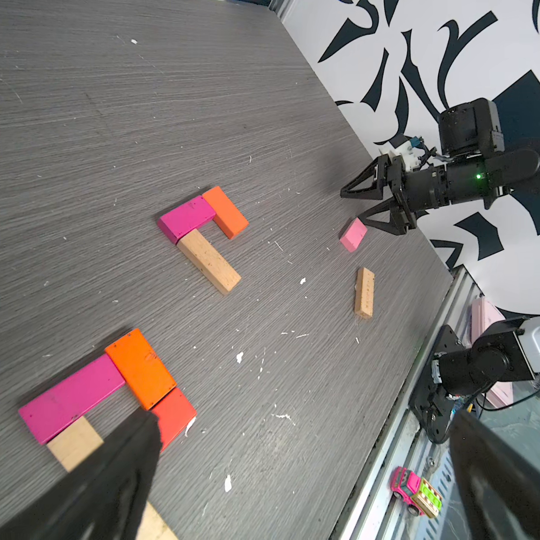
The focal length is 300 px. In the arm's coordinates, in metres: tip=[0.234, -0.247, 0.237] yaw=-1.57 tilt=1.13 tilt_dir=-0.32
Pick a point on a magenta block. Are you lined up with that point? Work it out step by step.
Magenta block: pixel (70, 398)
Going straight down, the gripper lands at: (150, 451)
Gap right in the picture: about -0.067 m
Gap up in the picture: about 0.030 m
Picture right, in the arm's axes = (cos(yaw), sin(yaw)) = (cos(-1.57), sin(-1.57)) = (0.001, -1.000)
Picture up, in the arm's axes = (-sin(yaw), cos(yaw)) = (1.000, 0.001)
Move = gap right * picture right + gap up * picture up = -0.067 * (0.001, -1.000) + 0.030 * (1.000, 0.001) = (0.030, 0.067) m
New position = tip + move = (0.234, -0.247) + (0.030, 0.067) = (0.264, -0.180) m
Length of the move = sqrt(0.030^2 + 0.067^2) = 0.073 m
Lined up (within 0.02 m)? 0.073 >= 0.02, so no
